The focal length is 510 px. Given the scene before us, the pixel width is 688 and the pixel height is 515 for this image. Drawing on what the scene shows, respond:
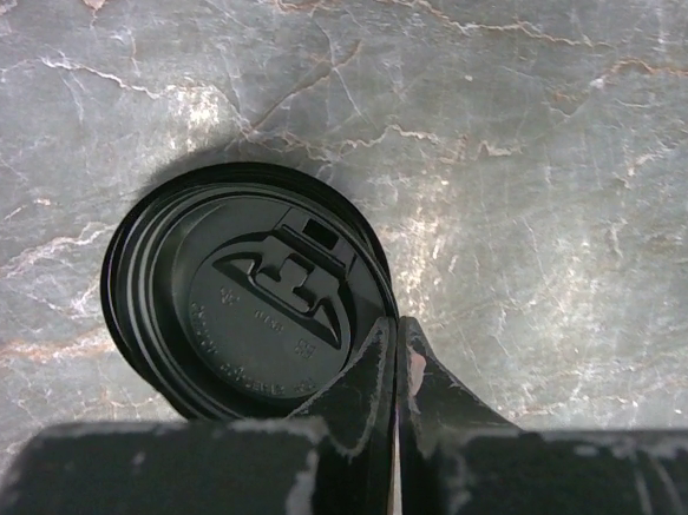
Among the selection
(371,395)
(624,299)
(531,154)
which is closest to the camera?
(371,395)

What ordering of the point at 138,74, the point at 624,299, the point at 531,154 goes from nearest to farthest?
the point at 138,74 < the point at 531,154 < the point at 624,299

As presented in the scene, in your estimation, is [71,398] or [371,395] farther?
[71,398]

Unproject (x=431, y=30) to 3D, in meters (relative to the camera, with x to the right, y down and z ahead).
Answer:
(0.028, -0.073, 0.161)

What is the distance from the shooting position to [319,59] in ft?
0.531

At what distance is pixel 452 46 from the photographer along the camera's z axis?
0.164 meters

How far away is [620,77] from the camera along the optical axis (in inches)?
6.81

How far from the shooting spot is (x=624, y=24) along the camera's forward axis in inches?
6.53

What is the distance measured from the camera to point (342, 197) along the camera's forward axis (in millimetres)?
176

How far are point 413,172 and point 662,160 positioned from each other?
0.102 meters

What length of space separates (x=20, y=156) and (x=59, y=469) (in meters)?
0.159

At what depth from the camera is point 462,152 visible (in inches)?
7.03

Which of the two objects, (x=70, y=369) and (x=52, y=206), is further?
(x=70, y=369)

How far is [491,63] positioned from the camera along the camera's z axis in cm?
16.7

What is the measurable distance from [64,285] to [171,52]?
86 millimetres

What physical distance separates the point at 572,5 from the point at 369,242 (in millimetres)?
104

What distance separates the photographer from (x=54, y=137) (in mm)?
164

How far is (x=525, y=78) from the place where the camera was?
0.558ft

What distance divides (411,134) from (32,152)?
0.117 m

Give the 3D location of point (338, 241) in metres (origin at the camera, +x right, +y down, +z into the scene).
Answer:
(-0.001, -0.005, 0.163)

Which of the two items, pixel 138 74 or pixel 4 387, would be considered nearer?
pixel 138 74

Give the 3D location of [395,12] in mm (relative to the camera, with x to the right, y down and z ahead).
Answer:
(16, -76, 158)

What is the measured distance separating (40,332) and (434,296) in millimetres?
142
